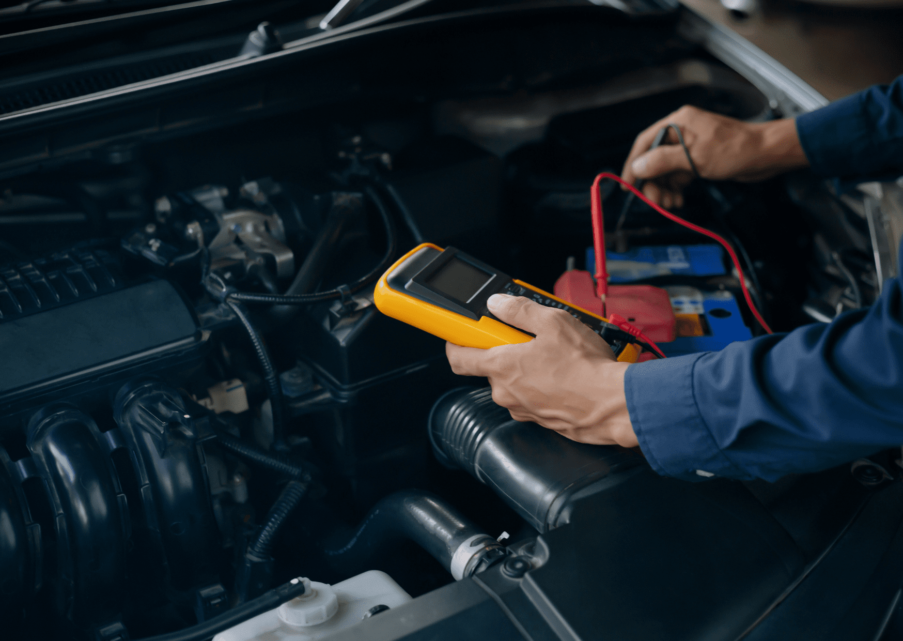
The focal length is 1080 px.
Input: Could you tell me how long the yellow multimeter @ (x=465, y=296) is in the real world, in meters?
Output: 0.19 m
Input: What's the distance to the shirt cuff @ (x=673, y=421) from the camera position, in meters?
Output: 0.69 m
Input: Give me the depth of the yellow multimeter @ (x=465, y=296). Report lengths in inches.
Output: 31 in
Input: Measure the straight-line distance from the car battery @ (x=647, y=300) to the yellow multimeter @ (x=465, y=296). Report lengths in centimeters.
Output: 17 cm
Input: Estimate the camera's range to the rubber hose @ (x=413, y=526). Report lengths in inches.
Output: 31 in
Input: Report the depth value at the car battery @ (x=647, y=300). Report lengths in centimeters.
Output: 86 cm
